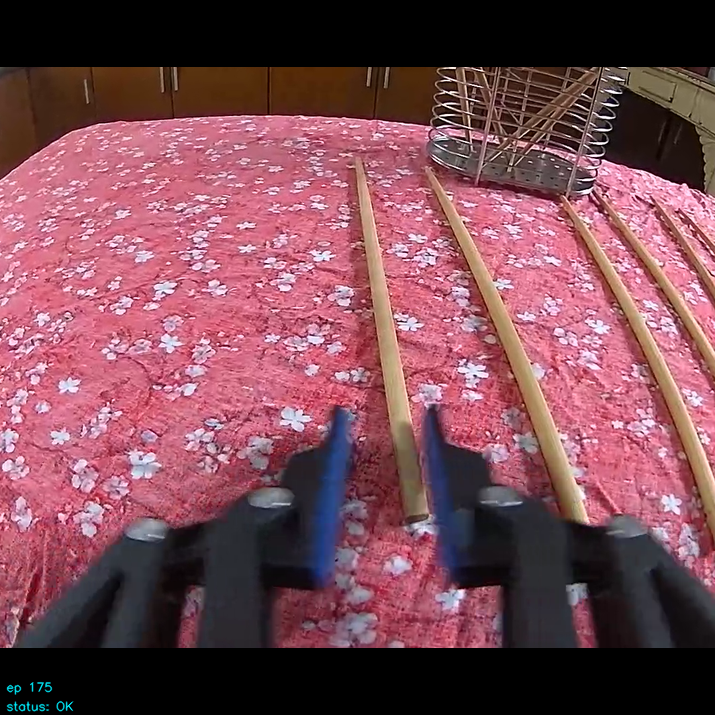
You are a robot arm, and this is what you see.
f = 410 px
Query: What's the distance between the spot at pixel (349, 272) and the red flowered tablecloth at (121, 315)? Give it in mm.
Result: 110 millimeters.
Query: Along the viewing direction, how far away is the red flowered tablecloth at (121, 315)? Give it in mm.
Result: 165 millimeters.
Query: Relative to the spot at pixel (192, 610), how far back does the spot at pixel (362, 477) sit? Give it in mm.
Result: 33 millimeters.
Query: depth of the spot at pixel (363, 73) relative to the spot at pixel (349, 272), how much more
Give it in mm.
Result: 943 millimeters.
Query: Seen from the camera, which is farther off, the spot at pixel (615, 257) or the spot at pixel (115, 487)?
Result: The spot at pixel (615, 257).
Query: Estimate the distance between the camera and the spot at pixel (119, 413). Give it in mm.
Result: 132 millimeters.
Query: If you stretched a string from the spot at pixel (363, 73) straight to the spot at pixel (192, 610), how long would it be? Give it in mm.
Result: 1449 millimeters.
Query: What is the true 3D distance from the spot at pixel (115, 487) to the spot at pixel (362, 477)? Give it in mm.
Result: 80 millimeters.
